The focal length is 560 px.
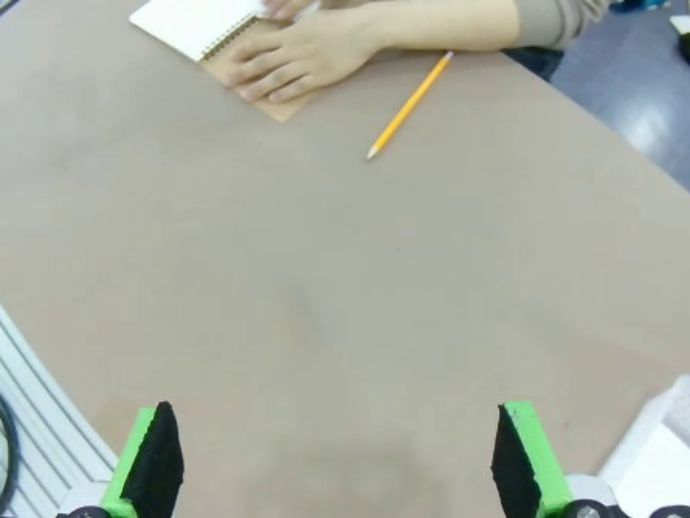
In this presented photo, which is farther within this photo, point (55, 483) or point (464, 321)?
point (55, 483)

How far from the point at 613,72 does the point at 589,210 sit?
152.3 centimetres

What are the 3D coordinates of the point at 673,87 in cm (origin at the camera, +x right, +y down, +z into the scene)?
(119.8, -62.5, 175.0)

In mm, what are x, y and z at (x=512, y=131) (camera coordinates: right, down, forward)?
(180, -138, 579)

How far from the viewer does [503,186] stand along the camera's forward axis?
0.56 m

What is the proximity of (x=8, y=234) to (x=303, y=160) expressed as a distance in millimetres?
334

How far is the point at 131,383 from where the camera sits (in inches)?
19.02

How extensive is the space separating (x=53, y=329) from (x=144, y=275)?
0.11 meters

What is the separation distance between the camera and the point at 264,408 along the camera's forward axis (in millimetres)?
475

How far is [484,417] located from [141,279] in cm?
34.3

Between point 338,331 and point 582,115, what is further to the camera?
point 582,115

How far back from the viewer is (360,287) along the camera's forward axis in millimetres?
516

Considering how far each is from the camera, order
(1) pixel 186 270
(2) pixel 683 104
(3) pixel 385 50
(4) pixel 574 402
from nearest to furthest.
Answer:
1. (4) pixel 574 402
2. (1) pixel 186 270
3. (3) pixel 385 50
4. (2) pixel 683 104

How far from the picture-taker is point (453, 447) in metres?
0.46

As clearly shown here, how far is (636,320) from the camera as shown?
501 mm

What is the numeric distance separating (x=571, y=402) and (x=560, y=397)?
11 mm

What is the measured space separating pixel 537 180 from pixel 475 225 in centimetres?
8.9

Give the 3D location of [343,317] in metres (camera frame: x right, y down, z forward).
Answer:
(-0.001, 0.052, 0.505)

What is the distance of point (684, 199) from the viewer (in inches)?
21.67

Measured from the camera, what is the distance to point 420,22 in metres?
0.57

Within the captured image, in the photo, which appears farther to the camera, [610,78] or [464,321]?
[610,78]

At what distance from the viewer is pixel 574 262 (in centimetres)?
52.3

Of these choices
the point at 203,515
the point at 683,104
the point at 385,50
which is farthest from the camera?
the point at 683,104
